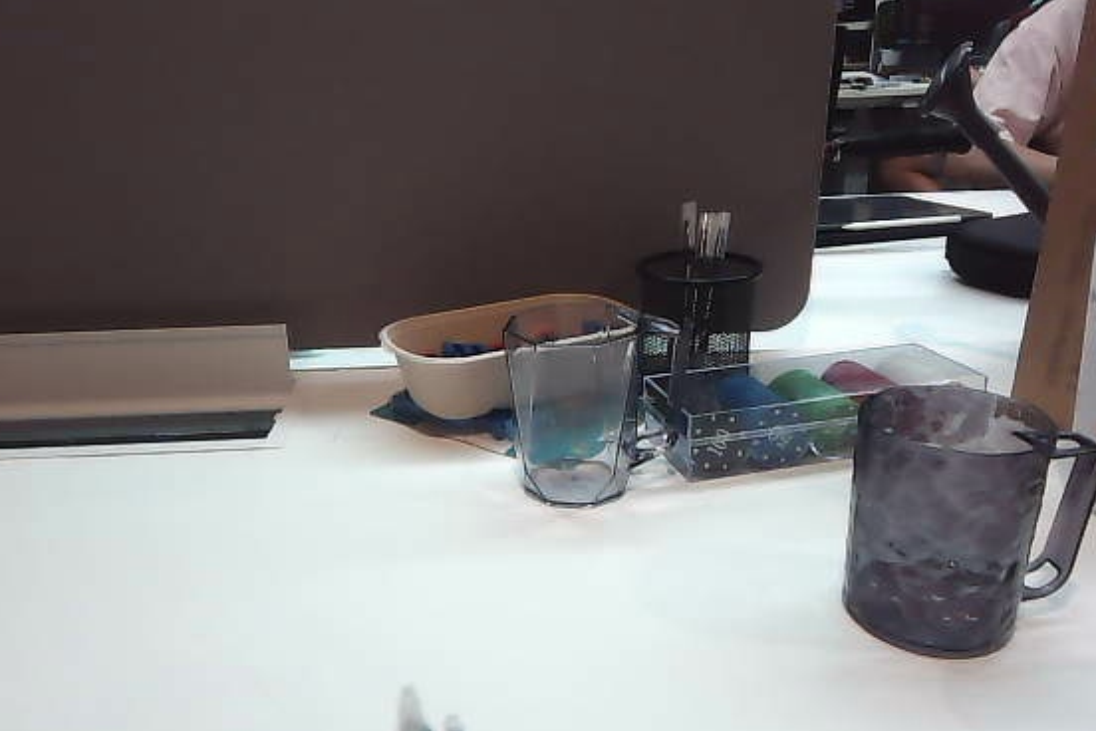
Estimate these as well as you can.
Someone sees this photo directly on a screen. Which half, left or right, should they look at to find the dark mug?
right

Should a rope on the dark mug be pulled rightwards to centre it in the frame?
no

